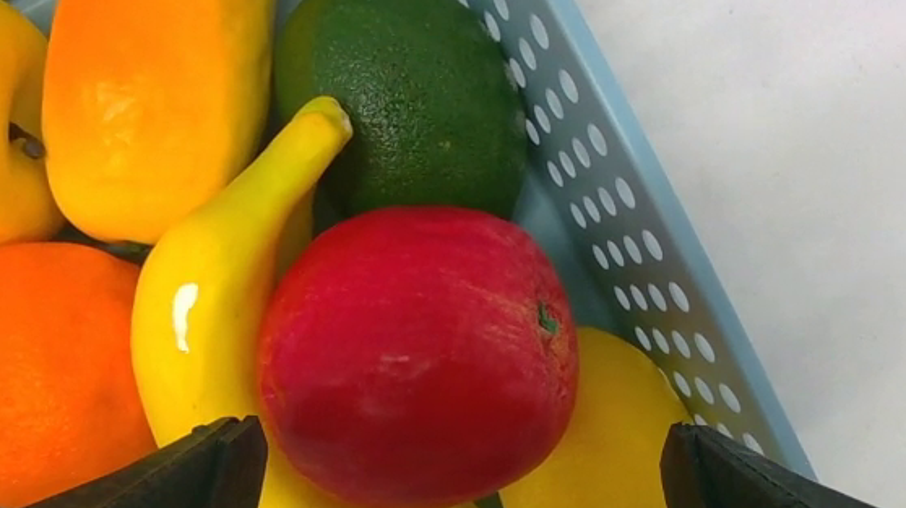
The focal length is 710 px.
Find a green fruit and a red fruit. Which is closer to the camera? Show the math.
Green fruit: pixel (387, 47), depth ≈ 17.9 cm
Red fruit: pixel (416, 356), depth ≈ 14.8 cm
Compare the depths: 14.8 < 17.9
Answer: red fruit
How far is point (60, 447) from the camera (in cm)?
17.4
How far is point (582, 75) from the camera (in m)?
0.164
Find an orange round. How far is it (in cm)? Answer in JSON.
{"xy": [13, 383], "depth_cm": 16.9}
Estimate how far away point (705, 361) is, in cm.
18.6
